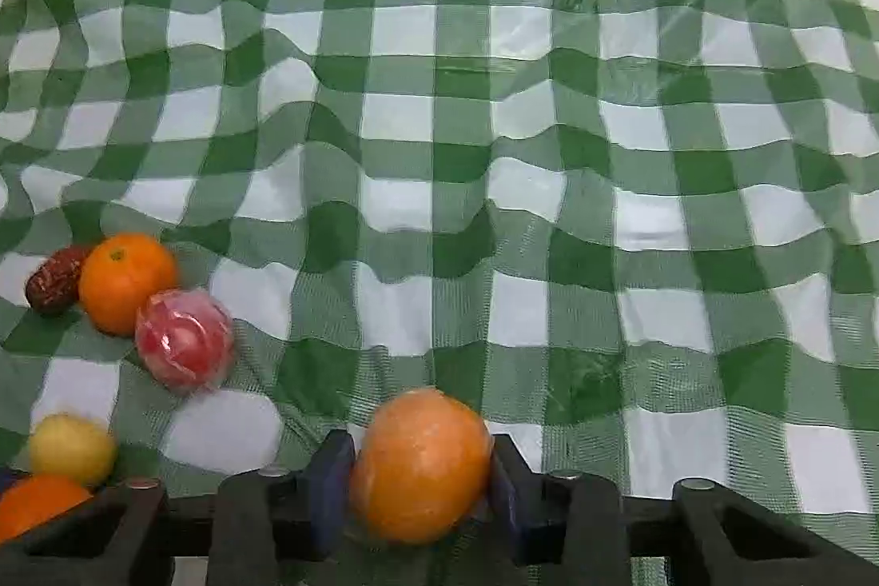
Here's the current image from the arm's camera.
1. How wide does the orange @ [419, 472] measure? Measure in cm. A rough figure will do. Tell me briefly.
Width-wise, the orange @ [419, 472] comes in at 3 cm.
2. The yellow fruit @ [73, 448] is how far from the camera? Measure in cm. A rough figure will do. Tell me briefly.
The z-distance from the camera to the yellow fruit @ [73, 448] is 14 cm.
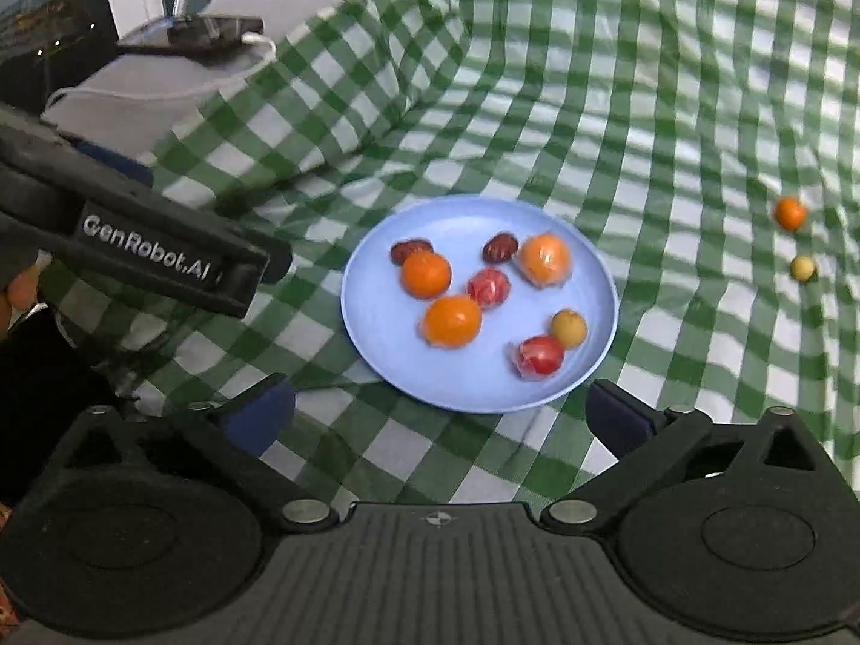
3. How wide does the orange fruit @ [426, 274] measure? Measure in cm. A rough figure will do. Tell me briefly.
Width-wise, the orange fruit @ [426, 274] comes in at 4 cm.
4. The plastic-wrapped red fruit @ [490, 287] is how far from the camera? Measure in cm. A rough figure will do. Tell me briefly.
The z-distance from the camera to the plastic-wrapped red fruit @ [490, 287] is 32 cm.
